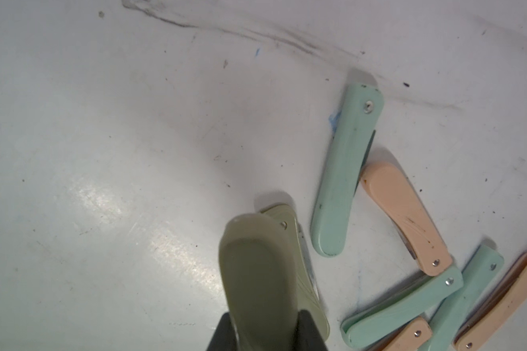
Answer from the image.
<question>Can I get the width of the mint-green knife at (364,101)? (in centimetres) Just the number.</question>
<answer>2.0</answer>
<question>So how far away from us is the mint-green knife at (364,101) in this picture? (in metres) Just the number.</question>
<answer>0.145</answer>
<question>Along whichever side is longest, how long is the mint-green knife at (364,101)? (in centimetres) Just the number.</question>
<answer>9.4</answer>
